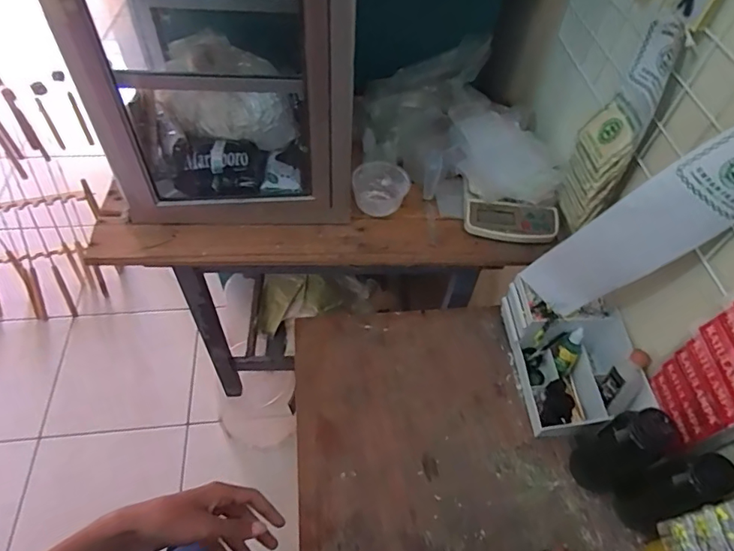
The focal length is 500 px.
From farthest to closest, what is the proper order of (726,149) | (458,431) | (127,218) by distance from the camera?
1. (127,218)
2. (458,431)
3. (726,149)

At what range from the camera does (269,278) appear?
129.6 cm

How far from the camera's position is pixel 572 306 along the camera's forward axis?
0.716 m

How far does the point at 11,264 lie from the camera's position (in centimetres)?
161.1

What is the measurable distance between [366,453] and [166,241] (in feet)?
1.487

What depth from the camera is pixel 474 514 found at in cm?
67.5

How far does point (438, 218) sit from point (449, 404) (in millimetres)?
310

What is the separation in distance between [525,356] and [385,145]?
17.53 inches

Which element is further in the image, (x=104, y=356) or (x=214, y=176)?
(x=104, y=356)

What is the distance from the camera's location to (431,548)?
649mm

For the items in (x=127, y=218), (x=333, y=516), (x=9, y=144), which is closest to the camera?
(x=333, y=516)

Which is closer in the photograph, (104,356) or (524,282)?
(524,282)

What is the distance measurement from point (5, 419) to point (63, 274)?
0.462m

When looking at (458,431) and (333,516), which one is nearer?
(333,516)

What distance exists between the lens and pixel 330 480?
696 mm

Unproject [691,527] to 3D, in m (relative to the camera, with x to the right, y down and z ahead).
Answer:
(0.356, 0.275, 0.549)

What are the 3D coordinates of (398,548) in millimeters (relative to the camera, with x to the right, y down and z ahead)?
(41, 348, 647)

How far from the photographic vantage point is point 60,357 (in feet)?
5.072

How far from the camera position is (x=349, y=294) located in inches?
50.69

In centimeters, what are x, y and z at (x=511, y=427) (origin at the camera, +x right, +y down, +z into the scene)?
(21.5, 22.5, 74.4)

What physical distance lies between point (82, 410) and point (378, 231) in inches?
44.87

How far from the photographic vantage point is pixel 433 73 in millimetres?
910

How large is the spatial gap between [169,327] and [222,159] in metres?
0.975
